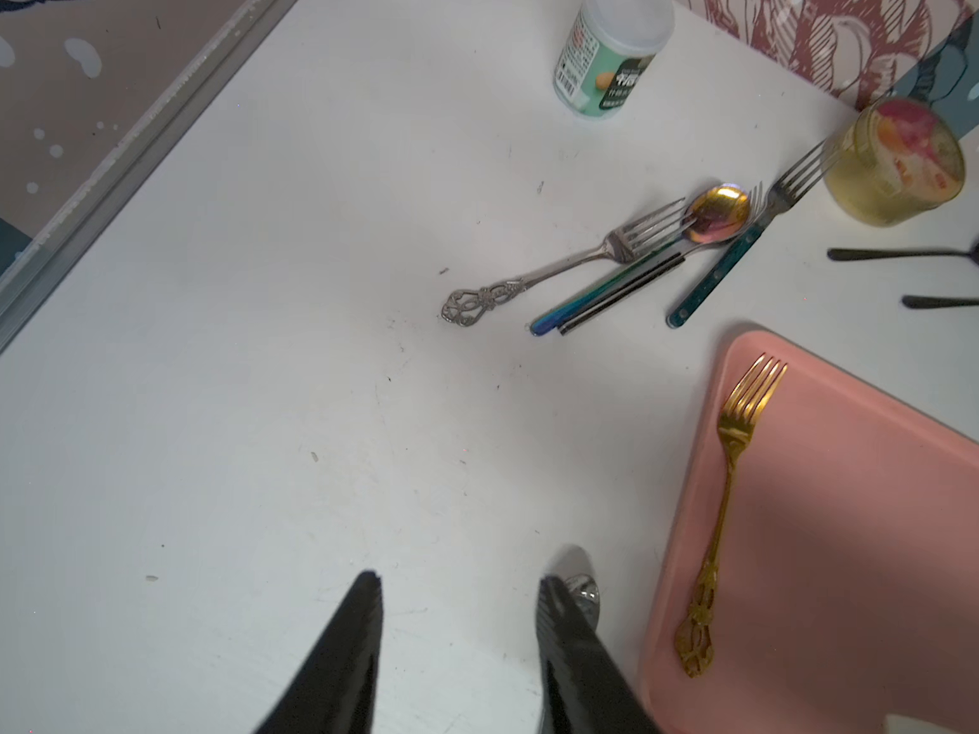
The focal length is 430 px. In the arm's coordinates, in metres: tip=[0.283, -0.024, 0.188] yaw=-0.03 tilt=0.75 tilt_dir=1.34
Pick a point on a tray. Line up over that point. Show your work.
Tray: at (916, 571)
Spot straight below the gripper: (412, 514)
Error right in the image ≈ 0.363 m
Error up in the image ≈ -0.043 m
Image right, in the arm's axes = (cos(yaw), sin(yaw)) = (cos(-0.03), sin(-0.03)) = (1.000, -0.030)
Image up, in the arm's axes = (-sin(yaw), cos(yaw)) = (0.030, 1.000)
Move = error right · image right + error up · image up = 0.363 · (1.000, -0.030) + (-0.043) · (0.030, 1.000) = (0.362, -0.054) m
Goal = tip + move = (0.283, -0.024) + (0.362, -0.054) = (0.645, -0.078) m
Length of the move = √(0.362² + (-0.054)²) = 0.366 m
Lined up before the move (within 0.02 m)? 0.366 ≥ 0.02, so no
